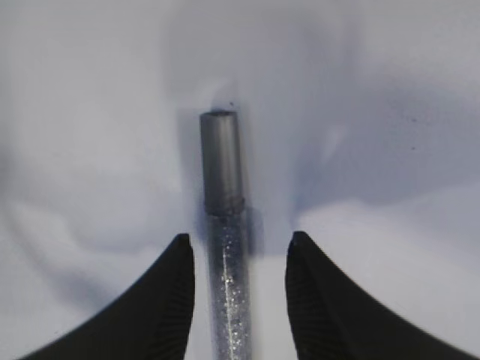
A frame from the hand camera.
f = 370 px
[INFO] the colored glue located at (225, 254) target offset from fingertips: 4 millimeters left, then 7 millimeters down, then 3 millimeters forward
